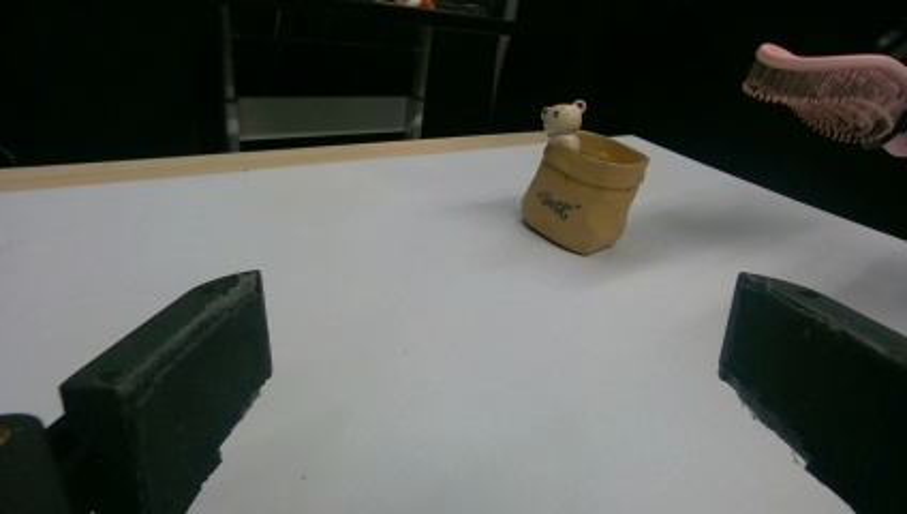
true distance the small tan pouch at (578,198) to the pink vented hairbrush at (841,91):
174 mm.
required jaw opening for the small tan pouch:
75 mm.
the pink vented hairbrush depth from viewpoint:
293 mm.
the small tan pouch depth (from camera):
344 mm.
